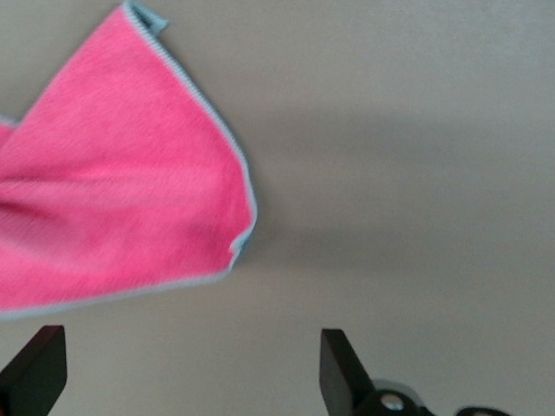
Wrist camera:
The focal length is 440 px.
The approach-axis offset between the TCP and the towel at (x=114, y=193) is 14.7 centimeters.
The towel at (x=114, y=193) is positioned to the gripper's left.
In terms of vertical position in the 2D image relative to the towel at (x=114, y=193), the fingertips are further down.
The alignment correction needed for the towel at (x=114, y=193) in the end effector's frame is 6.6 centimeters to the left and 3.3 centimeters up.
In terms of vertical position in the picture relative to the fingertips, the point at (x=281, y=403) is further down.
